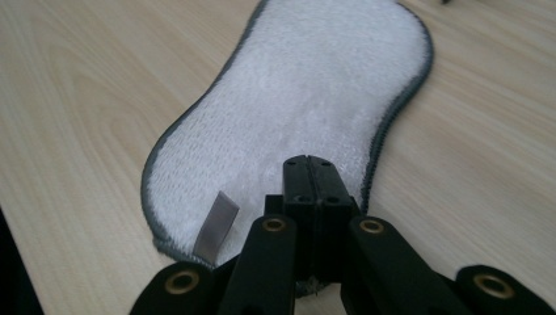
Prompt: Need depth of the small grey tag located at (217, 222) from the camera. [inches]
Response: 4.5 in, roughly.

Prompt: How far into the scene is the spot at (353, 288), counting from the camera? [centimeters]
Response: Estimated at 6.9 cm.

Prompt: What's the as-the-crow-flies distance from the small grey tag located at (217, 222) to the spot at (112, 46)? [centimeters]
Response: My estimate is 15.6 cm.

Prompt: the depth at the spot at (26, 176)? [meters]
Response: Somewhere near 0.157 m.

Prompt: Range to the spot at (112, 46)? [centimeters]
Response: 19.3 cm from the camera.

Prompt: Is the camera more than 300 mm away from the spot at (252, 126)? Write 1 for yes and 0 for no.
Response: 0

